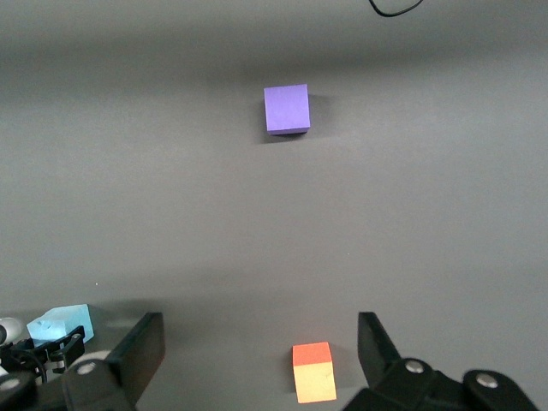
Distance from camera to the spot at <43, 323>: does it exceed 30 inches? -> No
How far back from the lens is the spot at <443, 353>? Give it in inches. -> Around 22 inches
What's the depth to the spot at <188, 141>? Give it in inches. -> Around 21 inches
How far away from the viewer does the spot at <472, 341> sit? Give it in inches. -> Around 22 inches
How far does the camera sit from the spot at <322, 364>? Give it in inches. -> Around 20 inches
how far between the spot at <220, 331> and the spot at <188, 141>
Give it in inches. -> Around 13 inches
